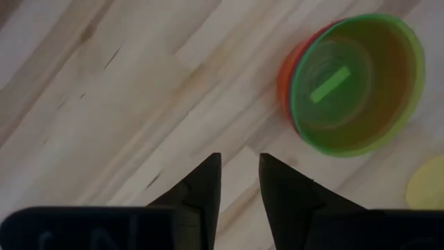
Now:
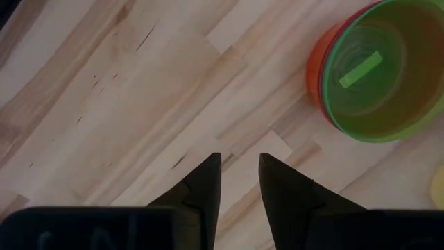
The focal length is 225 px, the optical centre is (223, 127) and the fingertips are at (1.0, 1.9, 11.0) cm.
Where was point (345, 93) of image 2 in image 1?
[316, 108]
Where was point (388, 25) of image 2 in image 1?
[353, 41]
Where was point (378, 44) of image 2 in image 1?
[345, 59]
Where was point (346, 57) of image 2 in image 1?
[315, 71]
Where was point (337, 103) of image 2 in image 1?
[307, 118]
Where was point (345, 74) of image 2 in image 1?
[315, 88]
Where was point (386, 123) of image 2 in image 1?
[354, 137]
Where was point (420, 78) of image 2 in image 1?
[385, 92]
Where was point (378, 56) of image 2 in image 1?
[346, 70]
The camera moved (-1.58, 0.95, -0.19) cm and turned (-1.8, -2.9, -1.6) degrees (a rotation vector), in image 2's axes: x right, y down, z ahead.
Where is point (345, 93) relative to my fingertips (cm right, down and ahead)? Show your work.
Same point in image 1: (316, 108)
Lens distortion: small, but the parallax is too slight for a reliable depth
Depth by eye ≈ 23.4 cm
Right of the camera = (x - centre x) · depth / focal length = (345 - 223) · 23.4 / 225 = 12.7 cm
Down from the camera = (y - centre y) · depth / focal length = (93 - 127) · 23.4 / 225 = -3.5 cm
From the fingertips = (right, down, depth) - fingertips = (12.7, -3.5, 23.4) - (1.0, 1.9, 11.0) = (11.7, -5.4, 12.4) cm
Between the fingers? no
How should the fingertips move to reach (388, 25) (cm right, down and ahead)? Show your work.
Same point in image 1: (353, 41)
Lens distortion: small
Without the rotation = (353, 41) rotated by (1.8, 2.9, 1.6) degrees = (373, 34)
Parallax in x = 373 - 388 = -15 px
Pixels from centre = 373 - 223 = 150 px
Depth = (focal length · move right - pixels from centre · move ahead) / parallax = (225 · (-1.58) - 150 · (-0.19)) / (-15) = (-355.5 - (-28.5)) / (-15) = -327 / (-15) = 21.8 cm
Right of the camera ≈ 16.1 cm
Down from the camera ≈ -10.0 cm
From the fingertips = (right, down, depth) - fingertips = (16.1, -10.0, 21.8) - (1.0, 1.9, 11.0) = (15.1, -11.9, 10.8) cm
Between the fingers? no
